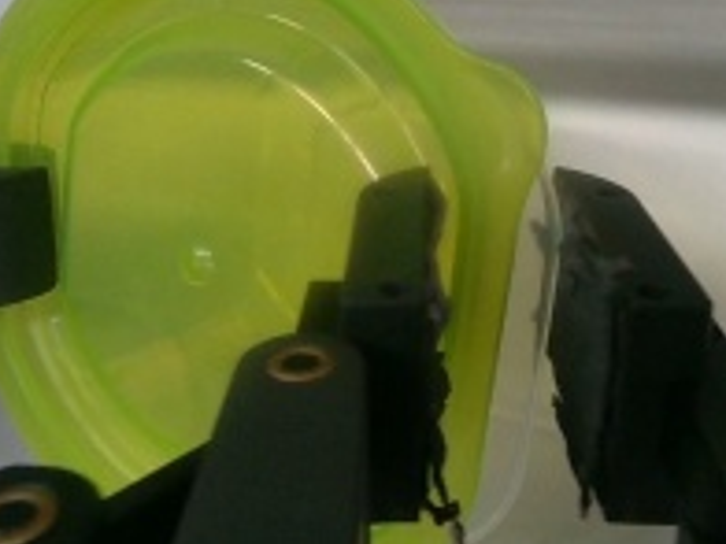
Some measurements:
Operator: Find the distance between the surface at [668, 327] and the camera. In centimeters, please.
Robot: 7.3
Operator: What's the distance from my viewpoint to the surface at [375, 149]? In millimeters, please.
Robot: 124
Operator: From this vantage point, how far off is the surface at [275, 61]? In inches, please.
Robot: 5.1
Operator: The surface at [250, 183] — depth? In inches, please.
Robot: 5.3
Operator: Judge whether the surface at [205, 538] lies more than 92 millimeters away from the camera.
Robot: no
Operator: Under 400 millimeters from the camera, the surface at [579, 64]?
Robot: yes
